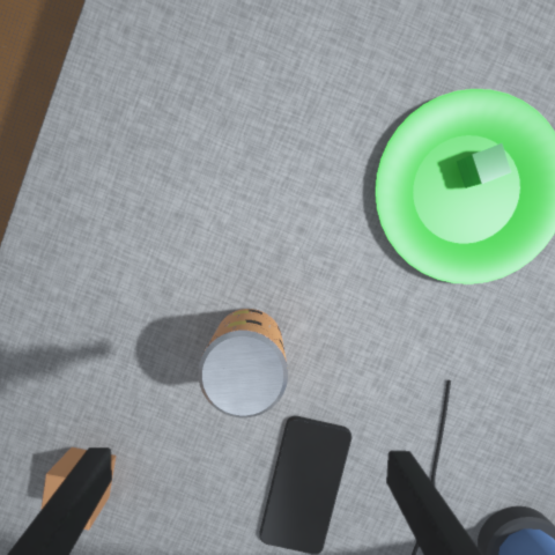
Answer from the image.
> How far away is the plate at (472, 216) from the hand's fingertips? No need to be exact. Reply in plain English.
The distance from the fingertips to the plate is 36 cm.
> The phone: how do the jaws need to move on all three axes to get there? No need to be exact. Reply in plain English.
The gripper-frame move from the fingertips to the phone is 6 cm to the right, 20 cm down and 25 cm forward.
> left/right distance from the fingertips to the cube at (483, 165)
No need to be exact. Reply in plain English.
Measured left/right from the fingertips, the cube at (483, 165) sits 22 cm to the right.
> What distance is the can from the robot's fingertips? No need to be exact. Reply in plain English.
From the fingertips, the distance to the can comes to 16 cm.
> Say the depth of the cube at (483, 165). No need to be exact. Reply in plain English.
The z-distance from the camera to the cube at (483, 165) is 36 cm.
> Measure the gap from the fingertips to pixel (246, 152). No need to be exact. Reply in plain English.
The gap from the gripper tips to pixel (246, 152) is around 32 cm.
